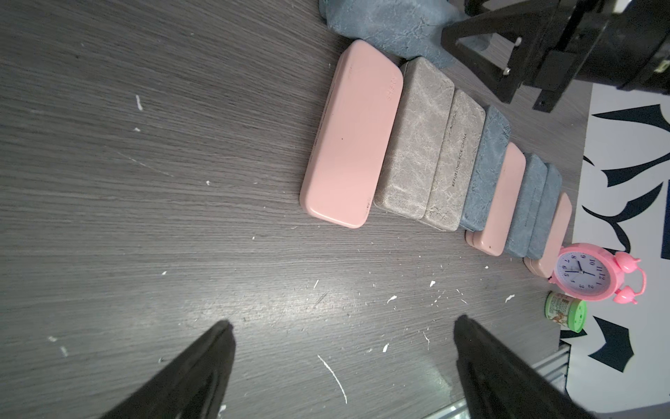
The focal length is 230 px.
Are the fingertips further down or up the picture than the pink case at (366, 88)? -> down
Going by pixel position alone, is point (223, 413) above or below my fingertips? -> below
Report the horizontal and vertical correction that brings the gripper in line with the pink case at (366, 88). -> right: 1.0 inches and up: 3.1 inches
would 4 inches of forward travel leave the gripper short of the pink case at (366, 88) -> yep
